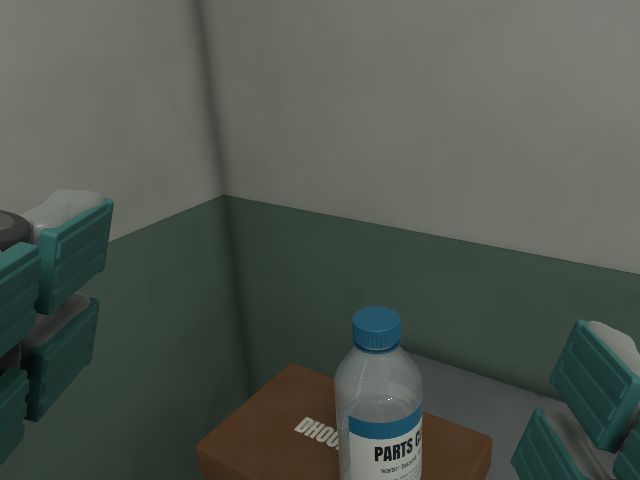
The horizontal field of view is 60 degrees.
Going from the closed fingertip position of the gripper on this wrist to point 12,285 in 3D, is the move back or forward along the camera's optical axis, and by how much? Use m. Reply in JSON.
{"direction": "back", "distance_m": 0.051}

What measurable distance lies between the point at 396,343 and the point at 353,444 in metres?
0.091

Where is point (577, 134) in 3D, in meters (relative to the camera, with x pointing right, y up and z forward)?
(0.280, 0.115, 0.599)

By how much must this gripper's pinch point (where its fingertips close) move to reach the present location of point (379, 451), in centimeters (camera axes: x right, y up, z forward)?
(4.5, -14.1, 28.9)

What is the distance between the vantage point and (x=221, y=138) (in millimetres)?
924

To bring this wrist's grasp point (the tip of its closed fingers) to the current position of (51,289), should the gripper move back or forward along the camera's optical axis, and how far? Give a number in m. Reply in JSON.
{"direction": "back", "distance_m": 0.033}

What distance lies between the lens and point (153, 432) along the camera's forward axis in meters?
0.937

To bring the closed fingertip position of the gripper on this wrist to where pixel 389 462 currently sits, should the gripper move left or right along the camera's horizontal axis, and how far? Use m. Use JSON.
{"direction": "right", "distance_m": 0.054}

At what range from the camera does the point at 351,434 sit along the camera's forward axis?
441 millimetres

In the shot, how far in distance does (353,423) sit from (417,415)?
5.2 cm

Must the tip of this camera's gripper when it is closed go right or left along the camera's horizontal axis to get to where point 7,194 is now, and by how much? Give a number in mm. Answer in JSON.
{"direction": "left", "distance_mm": 383}

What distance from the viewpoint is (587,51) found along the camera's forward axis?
1.853ft

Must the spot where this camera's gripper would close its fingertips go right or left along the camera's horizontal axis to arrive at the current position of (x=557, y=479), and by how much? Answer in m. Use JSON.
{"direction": "right", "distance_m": 0.056}

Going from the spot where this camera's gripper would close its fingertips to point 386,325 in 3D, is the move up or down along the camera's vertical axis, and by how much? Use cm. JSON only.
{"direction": "down", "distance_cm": 3.9}

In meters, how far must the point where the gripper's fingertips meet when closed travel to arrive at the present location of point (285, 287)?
0.818

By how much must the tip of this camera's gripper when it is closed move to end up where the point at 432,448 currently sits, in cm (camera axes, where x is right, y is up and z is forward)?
(11.0, -18.2, 40.3)

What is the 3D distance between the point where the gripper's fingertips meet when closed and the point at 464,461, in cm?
45.0

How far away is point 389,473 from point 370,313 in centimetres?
13.2

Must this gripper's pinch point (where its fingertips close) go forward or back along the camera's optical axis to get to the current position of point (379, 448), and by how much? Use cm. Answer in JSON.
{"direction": "forward", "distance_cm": 28.8}

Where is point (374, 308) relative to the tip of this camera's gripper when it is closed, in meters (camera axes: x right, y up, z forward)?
(0.042, -0.029, 0.296)
